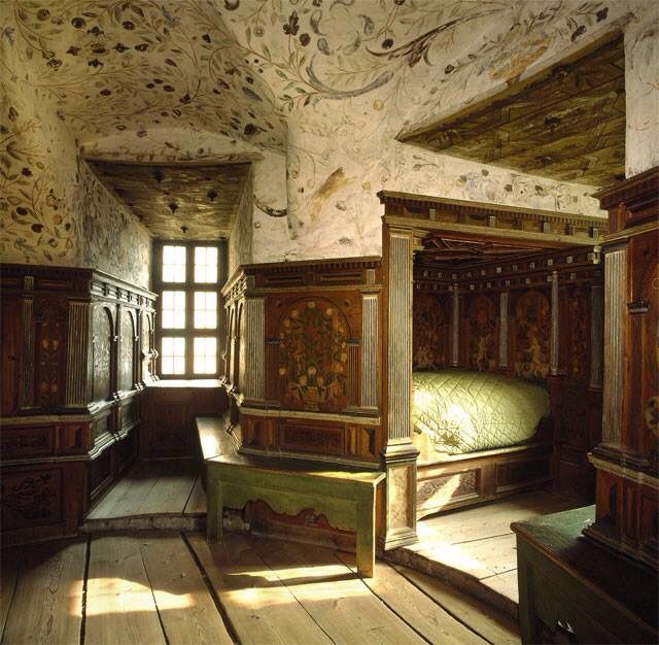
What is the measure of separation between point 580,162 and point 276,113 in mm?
2490

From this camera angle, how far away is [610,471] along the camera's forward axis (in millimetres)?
1967

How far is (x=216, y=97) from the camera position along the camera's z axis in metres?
3.84

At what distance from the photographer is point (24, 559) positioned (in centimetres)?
338

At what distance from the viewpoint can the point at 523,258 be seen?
550 centimetres

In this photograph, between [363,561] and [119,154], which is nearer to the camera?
[363,561]

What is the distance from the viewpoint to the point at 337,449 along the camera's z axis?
346 centimetres

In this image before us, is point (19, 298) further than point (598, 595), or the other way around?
point (19, 298)

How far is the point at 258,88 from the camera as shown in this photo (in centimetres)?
349

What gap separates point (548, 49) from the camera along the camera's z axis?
2.45 meters

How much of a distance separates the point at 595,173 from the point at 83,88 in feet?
14.1

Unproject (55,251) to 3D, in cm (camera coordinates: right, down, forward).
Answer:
(-239, -62, 396)

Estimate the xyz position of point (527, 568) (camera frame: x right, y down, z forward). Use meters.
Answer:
(0.92, 1.14, 2.12)

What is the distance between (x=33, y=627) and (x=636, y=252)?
367cm

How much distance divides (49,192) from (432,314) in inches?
191

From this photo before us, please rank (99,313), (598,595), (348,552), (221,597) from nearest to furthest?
(598,595), (221,597), (348,552), (99,313)

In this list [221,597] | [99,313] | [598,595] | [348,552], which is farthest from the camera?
[99,313]

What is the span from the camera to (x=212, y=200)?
554cm

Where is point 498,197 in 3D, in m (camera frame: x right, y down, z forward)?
(1.40, -1.04, 3.77)

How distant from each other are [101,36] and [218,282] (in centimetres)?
435

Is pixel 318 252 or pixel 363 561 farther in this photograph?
pixel 318 252

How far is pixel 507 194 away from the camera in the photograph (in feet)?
12.5

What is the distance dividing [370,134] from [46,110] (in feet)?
8.71
